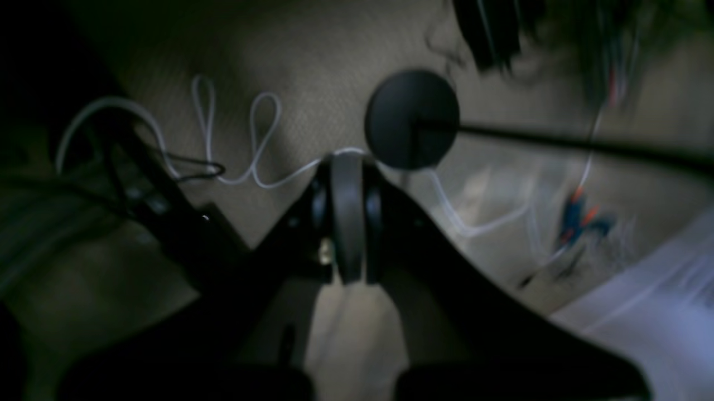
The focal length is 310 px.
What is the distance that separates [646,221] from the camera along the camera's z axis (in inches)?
28.87

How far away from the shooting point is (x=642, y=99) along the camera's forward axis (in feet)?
1.744

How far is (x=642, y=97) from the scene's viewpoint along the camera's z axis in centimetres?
52.9

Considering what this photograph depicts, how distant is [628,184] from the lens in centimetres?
67.9

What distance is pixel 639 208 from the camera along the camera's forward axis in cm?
71.4

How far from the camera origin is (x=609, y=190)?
0.671 metres
